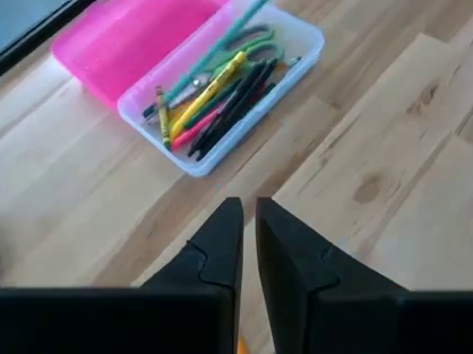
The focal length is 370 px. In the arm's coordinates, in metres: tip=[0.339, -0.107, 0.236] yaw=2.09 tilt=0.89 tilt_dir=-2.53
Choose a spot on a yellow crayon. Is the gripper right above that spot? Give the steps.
Yellow crayon: at (222, 78)
Going straight down, the gripper lands at: (265, 316)
Gap right in the image ≈ -0.032 m
Gap up in the image ≈ 0.254 m
Image right, in the arm's axes = (cos(yaw), sin(yaw)) = (cos(2.09), sin(2.09)) = (-0.496, 0.868)
Image up, in the arm's axes = (-sin(yaw), cos(yaw)) = (-0.868, -0.496)
Move = gap right * image right + gap up * image up = -0.032 * (-0.496, 0.868) + 0.254 * (-0.868, -0.496) = (-0.205, -0.154) m
New position = tip + move = (0.339, -0.107) + (-0.205, -0.154) = (0.134, -0.261) m
Distance to move = sqrt((-0.205)^2 + (-0.154)^2) = 0.256 m
Lined up (within 0.02 m)? 0.256 >= 0.02, so no
